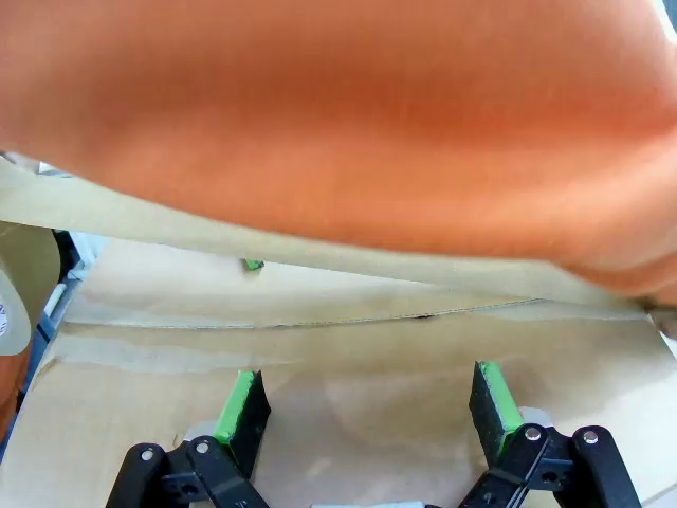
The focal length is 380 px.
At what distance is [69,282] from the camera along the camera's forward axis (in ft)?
5.405

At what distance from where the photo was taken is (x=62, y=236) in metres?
1.604
